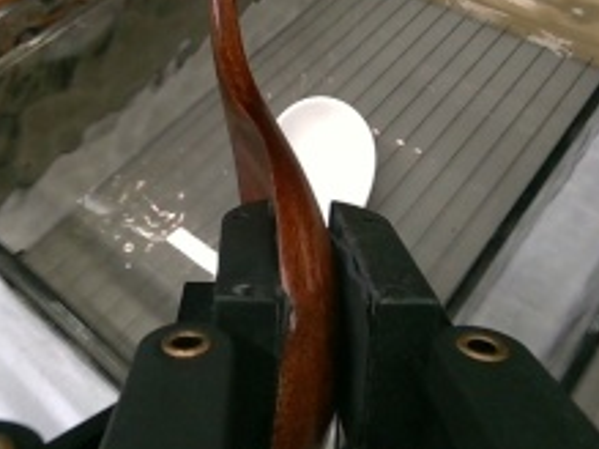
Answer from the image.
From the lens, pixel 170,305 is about 0.215 m away.
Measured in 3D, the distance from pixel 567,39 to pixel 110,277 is 0.231 m.
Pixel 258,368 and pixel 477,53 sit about 0.250 m from each other.
